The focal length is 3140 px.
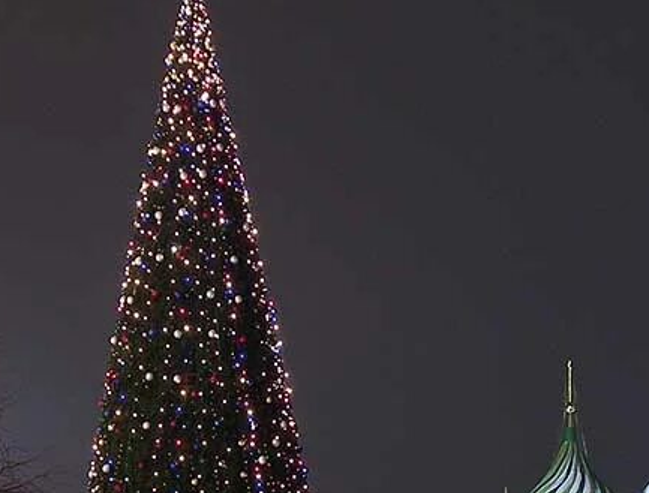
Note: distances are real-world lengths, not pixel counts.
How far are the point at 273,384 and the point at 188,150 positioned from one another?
361cm

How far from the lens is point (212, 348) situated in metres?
44.8

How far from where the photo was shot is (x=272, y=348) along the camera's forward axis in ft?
150

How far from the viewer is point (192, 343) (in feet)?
147

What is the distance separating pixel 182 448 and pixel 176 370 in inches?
43.7

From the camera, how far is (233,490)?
44472 mm

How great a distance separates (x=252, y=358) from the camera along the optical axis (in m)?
45.2

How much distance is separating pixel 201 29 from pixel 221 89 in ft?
3.11

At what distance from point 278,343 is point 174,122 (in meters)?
3.57

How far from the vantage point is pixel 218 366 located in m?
44.7

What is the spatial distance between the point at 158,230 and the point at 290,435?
11.6ft

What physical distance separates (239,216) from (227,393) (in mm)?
2701

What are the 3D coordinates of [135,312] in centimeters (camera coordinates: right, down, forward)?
(-270, 94, 4506)

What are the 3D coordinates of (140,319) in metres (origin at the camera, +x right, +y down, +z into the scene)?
(-2.64, 1.05, 45.02)

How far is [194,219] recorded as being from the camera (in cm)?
4516

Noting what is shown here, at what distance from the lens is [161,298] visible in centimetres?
4505

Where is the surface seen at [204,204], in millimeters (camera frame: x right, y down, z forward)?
(-1725, -603, 45290)

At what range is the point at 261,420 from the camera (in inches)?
1770
